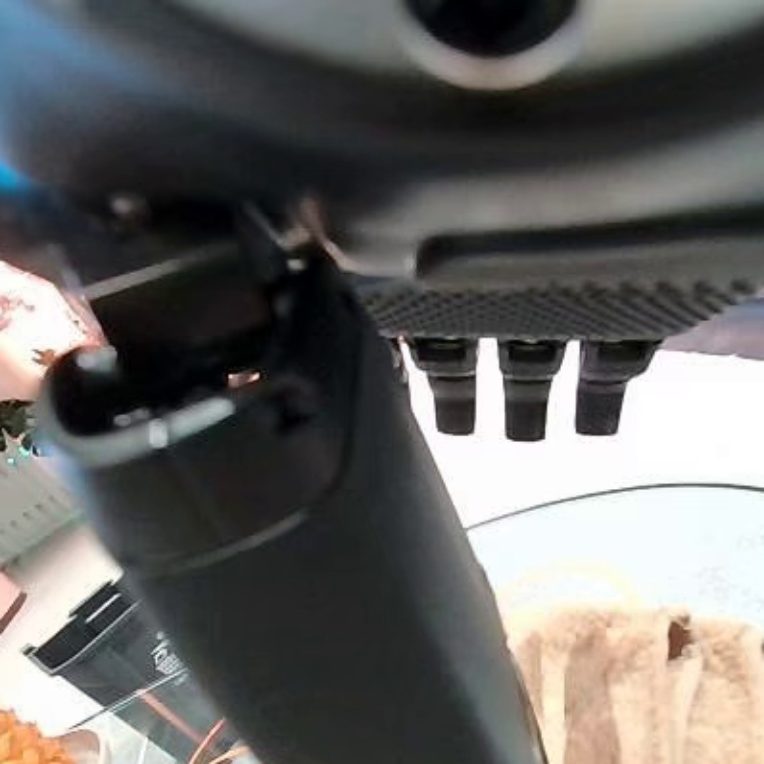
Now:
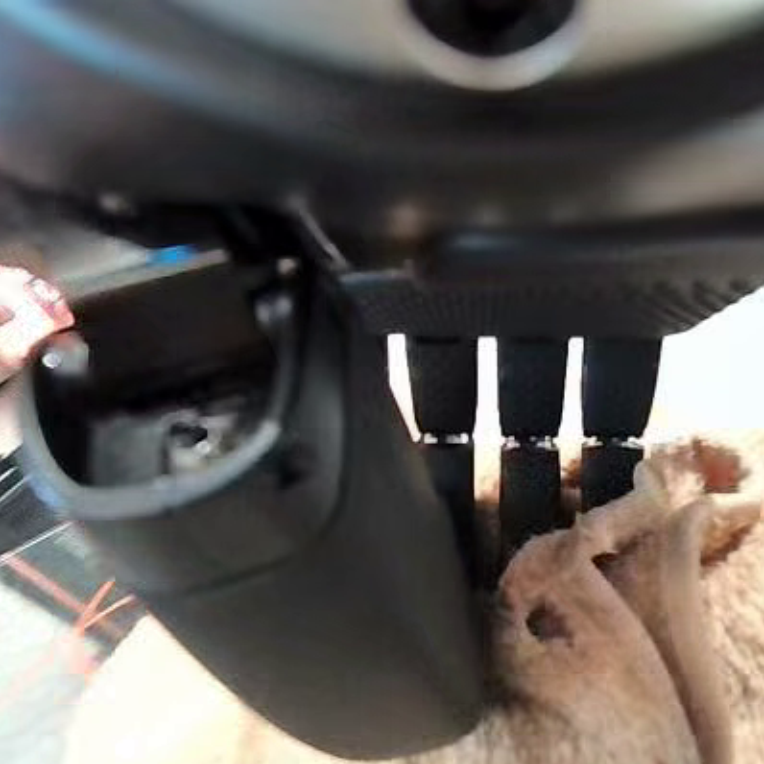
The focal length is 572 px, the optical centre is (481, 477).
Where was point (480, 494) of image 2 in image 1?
hidden
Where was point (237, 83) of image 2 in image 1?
on the gripper
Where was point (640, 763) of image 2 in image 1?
out of view
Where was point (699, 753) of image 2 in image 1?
out of view
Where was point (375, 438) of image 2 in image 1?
on the gripper
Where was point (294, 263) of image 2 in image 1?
on the gripper
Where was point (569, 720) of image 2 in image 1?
out of view
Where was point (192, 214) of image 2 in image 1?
on the gripper
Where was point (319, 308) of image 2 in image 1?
on the gripper
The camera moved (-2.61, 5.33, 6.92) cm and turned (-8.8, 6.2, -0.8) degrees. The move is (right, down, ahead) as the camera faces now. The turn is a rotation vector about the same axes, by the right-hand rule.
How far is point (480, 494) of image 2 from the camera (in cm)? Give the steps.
Same point in image 1: hidden, so can't triangulate
Depth ≈ 12.5 cm
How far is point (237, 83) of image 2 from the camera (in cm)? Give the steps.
Same point in image 1: it moves with the camera, so can't triangulate
Depth ≈ 4.2 cm
